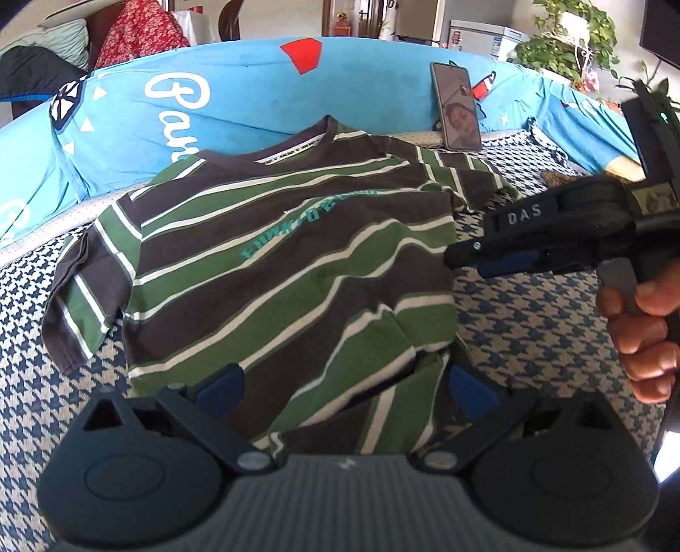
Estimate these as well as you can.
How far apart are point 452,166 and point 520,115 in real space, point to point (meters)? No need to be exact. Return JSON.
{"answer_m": 0.34}
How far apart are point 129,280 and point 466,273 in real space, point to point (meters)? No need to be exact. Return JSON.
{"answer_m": 0.30}
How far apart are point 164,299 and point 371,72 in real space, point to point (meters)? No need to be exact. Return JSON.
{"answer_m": 0.41}
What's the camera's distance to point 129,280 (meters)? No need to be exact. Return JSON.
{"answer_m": 0.22}
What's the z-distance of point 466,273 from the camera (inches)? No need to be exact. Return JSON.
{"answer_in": 11}
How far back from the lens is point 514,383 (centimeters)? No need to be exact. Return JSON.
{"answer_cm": 20}
